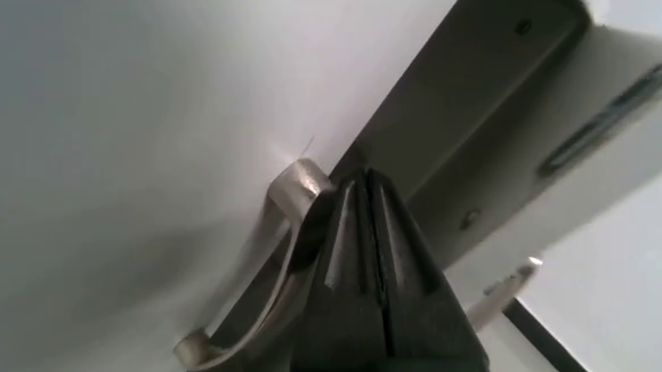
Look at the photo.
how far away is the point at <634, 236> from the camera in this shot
106.3 cm
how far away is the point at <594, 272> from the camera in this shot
114.6 cm
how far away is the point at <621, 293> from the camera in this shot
108.8 cm
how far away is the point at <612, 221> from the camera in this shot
106.9 cm
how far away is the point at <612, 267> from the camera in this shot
111.1 cm
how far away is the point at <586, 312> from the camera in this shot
114.8 cm
